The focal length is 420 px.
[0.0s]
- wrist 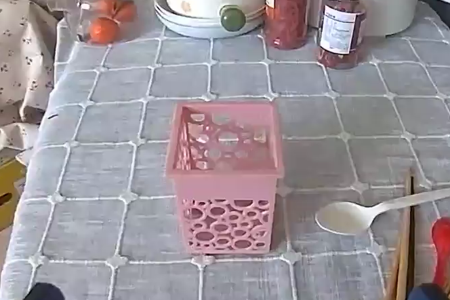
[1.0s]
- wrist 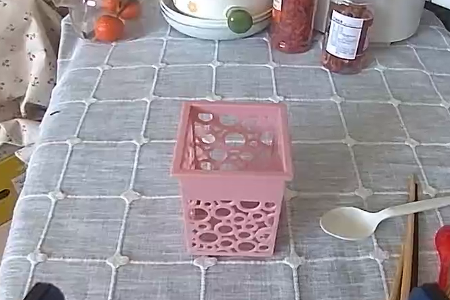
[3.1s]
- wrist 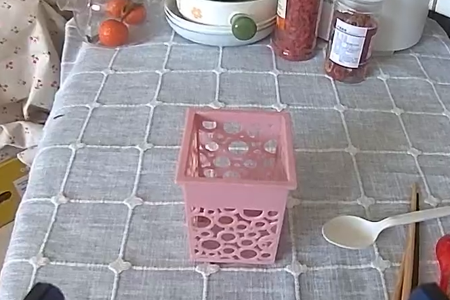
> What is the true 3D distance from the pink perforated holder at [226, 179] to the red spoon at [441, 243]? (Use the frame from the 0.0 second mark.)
198 mm.
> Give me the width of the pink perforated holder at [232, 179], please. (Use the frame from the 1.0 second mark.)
71 mm.
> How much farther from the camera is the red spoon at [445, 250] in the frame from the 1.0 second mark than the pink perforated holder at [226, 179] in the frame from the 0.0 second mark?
55 mm.
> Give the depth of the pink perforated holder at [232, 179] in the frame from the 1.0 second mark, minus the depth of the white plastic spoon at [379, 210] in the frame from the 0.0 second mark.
-84 mm.
